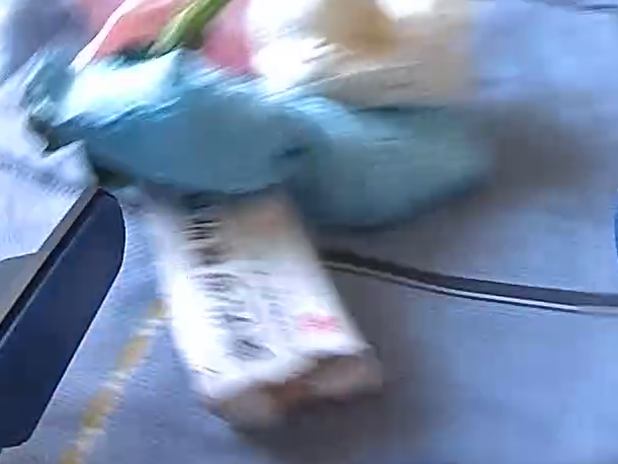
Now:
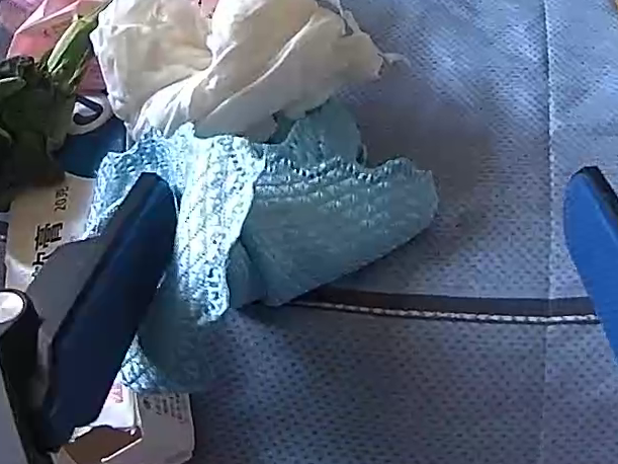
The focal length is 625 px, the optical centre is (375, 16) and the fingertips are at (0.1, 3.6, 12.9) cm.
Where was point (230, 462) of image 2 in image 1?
[293, 408]
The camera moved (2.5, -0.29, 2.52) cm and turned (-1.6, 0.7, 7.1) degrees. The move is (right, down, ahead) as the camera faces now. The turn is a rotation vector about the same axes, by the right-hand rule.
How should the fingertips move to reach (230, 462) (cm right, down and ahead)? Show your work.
In image 1: (293, 408)
Lens distortion: too large to triangulate
Depth by eye ≈ 11.5 cm
Right of the camera ≈ -3.4 cm
Down from the camera ≈ 10.3 cm
Offset = (right, down, depth) - fingertips = (-3.4, 10.3, 11.5) - (0.1, 3.6, 12.9) = (-3.5, 6.7, -1.4) cm
Would the fingertips close on that exact spot? no
